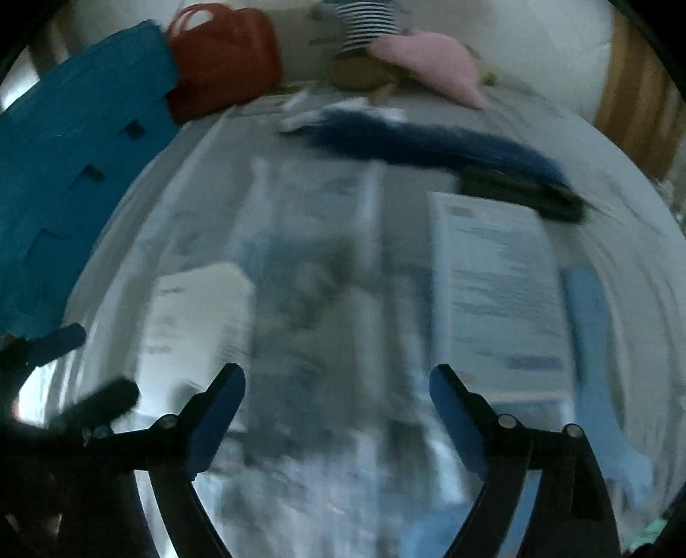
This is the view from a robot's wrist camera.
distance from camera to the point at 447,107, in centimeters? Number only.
33.0
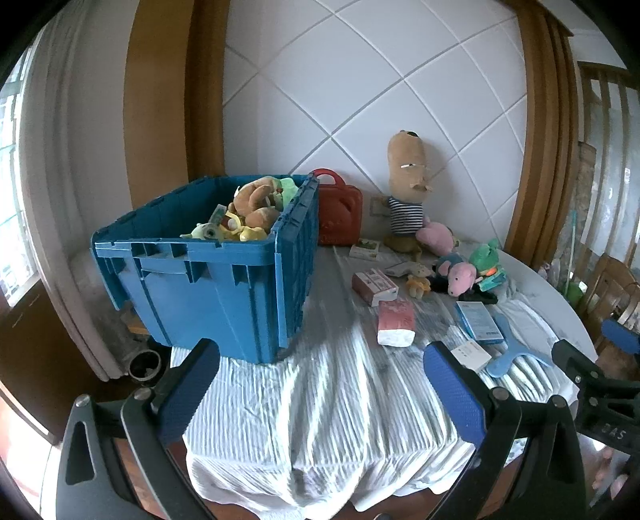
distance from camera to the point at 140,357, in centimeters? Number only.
103.1
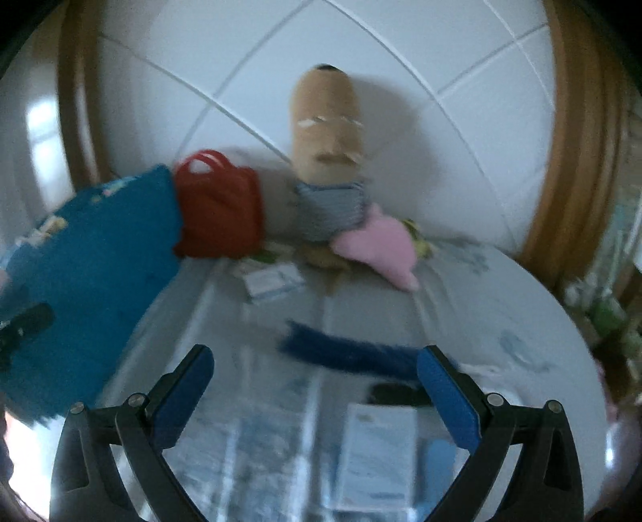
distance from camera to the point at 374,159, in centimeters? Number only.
60.9
